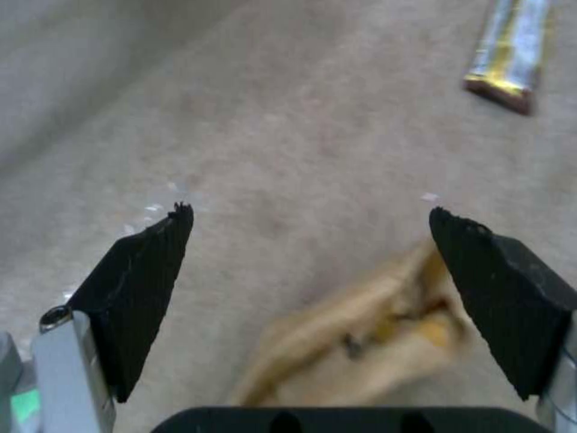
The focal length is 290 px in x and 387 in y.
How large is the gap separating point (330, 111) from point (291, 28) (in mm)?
129

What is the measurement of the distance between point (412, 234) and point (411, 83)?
0.158m

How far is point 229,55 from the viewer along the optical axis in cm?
38.1

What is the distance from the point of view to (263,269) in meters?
0.263

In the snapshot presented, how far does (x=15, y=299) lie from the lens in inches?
10.16

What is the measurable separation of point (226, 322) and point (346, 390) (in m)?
0.113

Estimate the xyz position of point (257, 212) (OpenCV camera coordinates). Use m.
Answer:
(-0.031, -0.004, 0.286)

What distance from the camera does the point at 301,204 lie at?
0.289 m

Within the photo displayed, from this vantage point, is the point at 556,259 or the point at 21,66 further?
the point at 21,66

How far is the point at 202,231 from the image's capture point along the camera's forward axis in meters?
0.280

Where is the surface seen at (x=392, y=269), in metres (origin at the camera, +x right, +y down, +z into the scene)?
(0.074, 0.028, 0.210)

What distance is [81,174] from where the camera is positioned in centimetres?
31.1

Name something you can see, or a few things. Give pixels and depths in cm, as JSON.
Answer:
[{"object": "off-centre paper bag", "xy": [360, 342], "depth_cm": 19.5}]

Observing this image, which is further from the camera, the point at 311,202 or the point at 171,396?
the point at 311,202

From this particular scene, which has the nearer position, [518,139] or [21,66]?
[518,139]

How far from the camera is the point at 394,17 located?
0.403m

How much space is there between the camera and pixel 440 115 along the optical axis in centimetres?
32.9

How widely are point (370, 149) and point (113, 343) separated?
0.285 metres
